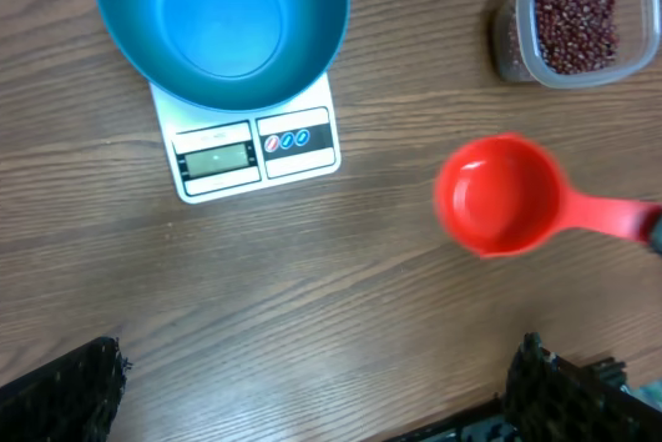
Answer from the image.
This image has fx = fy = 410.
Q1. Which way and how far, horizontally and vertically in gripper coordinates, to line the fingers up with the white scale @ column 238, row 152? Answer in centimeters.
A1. 7 centimeters to the left, 3 centimeters down

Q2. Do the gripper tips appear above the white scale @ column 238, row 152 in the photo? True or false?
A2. false

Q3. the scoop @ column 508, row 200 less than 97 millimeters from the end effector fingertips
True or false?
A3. false

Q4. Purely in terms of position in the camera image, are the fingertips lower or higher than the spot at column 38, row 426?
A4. higher

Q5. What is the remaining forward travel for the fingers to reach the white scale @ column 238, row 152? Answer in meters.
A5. about 0.28 meters

